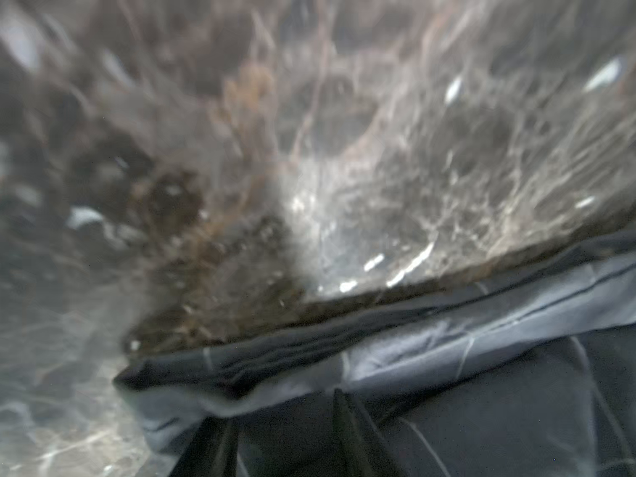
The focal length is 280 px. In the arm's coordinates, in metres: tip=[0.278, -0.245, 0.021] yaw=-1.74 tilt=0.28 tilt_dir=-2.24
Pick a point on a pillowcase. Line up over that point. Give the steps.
Pillowcase: at (411, 349)
Going straight down, the gripper lands at: (282, 388)
Gap right in the image ≈ 0.043 m
Gap up in the image ≈ 0.015 m
Image right, in the arm's axes = (cos(yaw), sin(yaw)) = (cos(-1.74), sin(-1.74)) = (-0.168, -0.986)
Image up, in the arm's axes = (-sin(yaw), cos(yaw)) = (0.986, -0.168)
Move = gap right * image right + gap up * image up = 0.043 * (-0.168, -0.986) + 0.015 * (0.986, -0.168) = (0.008, -0.045) m
Target = tip + move = (0.278, -0.245) + (0.008, -0.045) = (0.286, -0.290) m
Distance to move = sqrt(0.008^2 + (-0.045)^2) = 0.046 m
Already lined up (within 0.02 m)? 0.046 >= 0.02, so no
